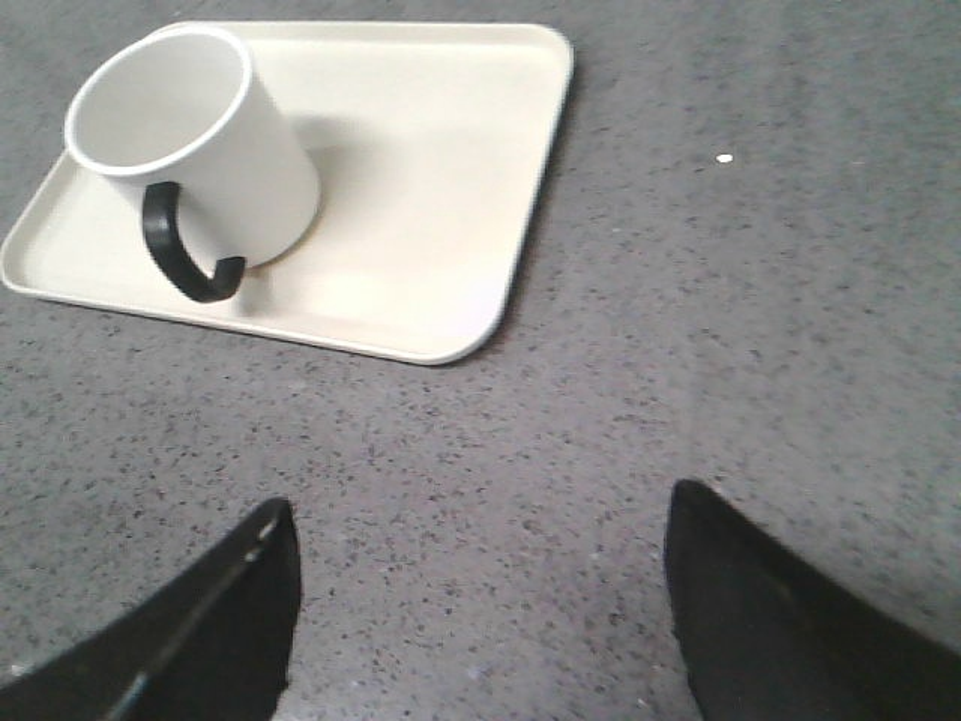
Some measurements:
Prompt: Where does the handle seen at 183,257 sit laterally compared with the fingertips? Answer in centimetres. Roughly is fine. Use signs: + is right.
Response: -13

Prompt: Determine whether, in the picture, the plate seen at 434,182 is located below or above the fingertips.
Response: above

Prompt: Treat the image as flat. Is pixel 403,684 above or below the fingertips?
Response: below

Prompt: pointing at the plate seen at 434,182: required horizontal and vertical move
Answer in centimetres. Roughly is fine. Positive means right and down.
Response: [-3, -1]

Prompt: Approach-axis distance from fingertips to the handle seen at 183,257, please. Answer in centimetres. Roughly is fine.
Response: 22

